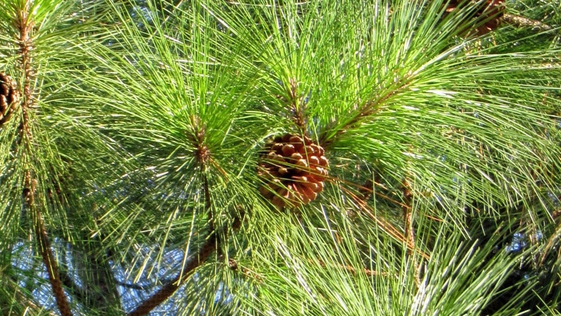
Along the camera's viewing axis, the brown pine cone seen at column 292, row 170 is 1.54m out.
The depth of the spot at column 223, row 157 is 1.53m.
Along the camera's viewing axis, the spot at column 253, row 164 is 1.54m out.
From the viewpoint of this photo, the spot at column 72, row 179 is 1.67m away.
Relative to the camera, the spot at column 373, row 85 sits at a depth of 1.49m.
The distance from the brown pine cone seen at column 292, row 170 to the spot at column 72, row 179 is 0.27m.
